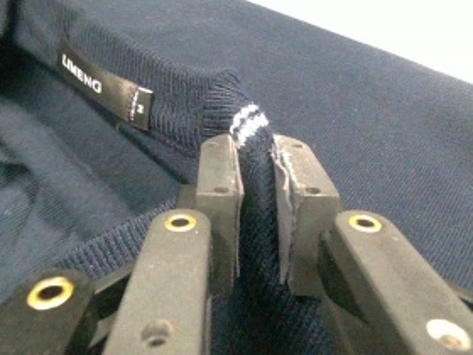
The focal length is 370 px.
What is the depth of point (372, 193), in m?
0.17
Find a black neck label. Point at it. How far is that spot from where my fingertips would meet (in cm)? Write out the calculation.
Where the fingertips would meet: pixel (251, 178), depth ≈ 11.2 cm
Black neck label: pixel (117, 93), depth ≈ 16.6 cm
Ahead = object depth - fingertip depth = 16.6 - 11.2 = 5.4 cm
Right of the fingertips ≈ -5.6 cm
Down from the fingertips ≈ -3.5 cm
Total distance = sqrt(ahead^2 + right^2 + down^2) = sqrt(5.4^2 + (-5.6)^2 + (-3.5)^2) = 8.5 cm
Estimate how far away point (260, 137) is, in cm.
11.7
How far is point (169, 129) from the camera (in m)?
0.15
